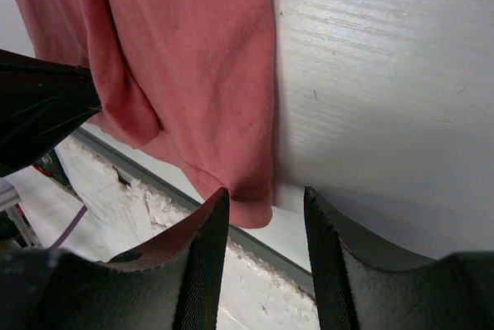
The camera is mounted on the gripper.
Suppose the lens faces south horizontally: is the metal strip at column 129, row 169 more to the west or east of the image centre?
East
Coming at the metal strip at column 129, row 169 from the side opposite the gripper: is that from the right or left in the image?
Left
